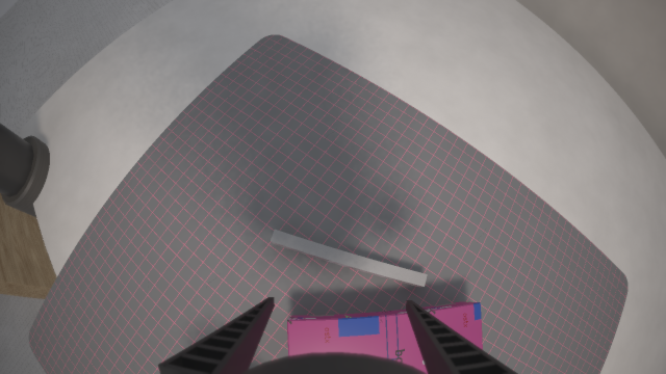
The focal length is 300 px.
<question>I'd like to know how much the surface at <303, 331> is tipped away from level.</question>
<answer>0°.</answer>
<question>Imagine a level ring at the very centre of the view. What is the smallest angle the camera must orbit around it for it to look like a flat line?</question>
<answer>70°.</answer>
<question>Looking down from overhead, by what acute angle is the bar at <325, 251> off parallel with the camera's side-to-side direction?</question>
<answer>17°.</answer>
